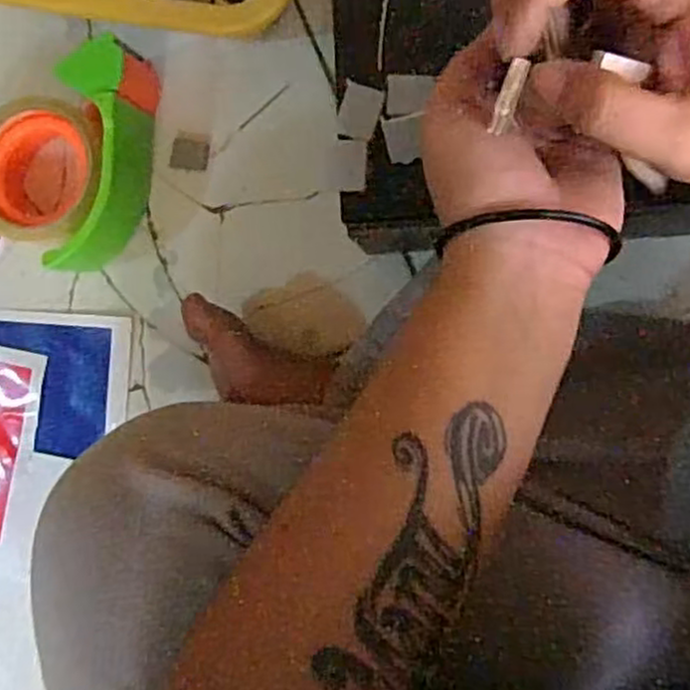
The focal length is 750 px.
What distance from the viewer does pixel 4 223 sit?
18.34 inches

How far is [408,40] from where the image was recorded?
1.129ft

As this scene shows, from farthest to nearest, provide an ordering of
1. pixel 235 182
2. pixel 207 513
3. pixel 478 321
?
pixel 235 182 > pixel 207 513 > pixel 478 321

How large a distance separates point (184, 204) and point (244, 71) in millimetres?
98

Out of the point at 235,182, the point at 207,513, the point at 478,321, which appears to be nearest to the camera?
the point at 478,321

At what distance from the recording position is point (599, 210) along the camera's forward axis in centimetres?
27.5

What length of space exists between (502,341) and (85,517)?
7.47 inches

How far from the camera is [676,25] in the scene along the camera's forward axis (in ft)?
0.726

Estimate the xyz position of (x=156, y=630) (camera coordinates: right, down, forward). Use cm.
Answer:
(-7.3, 10.7, 29.8)

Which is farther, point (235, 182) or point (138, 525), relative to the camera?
point (235, 182)

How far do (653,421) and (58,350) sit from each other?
0.370 m

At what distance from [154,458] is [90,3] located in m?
0.242

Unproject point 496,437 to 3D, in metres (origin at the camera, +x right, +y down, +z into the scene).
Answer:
(0.050, 0.030, 0.260)

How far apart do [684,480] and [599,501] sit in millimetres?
40

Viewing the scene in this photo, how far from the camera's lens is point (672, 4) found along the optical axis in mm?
218

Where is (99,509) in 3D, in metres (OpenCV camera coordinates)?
(-0.103, 0.067, 0.318)

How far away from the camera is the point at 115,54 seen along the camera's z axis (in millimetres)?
439

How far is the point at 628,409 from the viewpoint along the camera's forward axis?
374 millimetres

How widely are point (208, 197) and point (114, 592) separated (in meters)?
0.268

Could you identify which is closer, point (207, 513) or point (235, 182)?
point (207, 513)

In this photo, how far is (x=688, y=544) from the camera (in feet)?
1.178

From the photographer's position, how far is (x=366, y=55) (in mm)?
345
